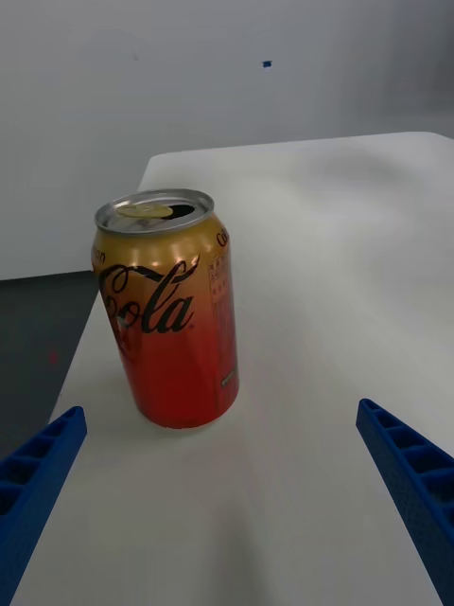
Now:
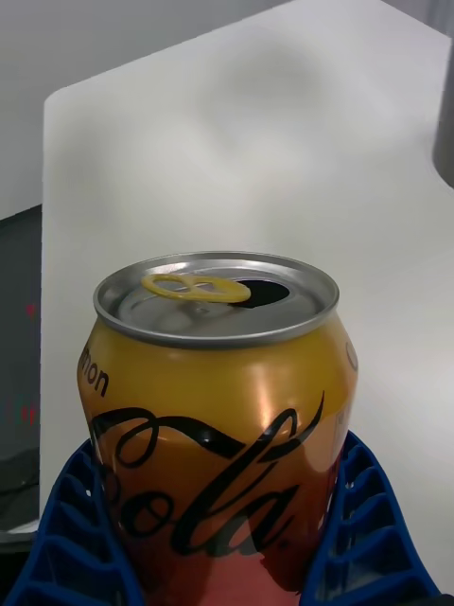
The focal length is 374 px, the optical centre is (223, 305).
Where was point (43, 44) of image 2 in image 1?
[153, 142]
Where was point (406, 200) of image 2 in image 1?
out of view
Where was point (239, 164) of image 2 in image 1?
[332, 214]
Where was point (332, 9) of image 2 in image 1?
[419, 142]
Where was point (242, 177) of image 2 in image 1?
[334, 222]
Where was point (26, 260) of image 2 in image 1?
[65, 312]
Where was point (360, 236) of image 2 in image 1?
out of view
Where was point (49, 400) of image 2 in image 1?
[93, 346]
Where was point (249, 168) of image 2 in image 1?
[341, 217]
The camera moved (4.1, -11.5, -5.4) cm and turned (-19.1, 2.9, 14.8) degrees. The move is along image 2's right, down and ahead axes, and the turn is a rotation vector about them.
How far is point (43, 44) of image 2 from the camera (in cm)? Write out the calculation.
In image 1: (153, 142)
Lens distortion: too large to triangulate
Depth by eye ~ 123.2 cm
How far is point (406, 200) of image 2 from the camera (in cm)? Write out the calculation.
In image 1: out of view, so can't triangulate
Depth by eye ~ 37.5 cm
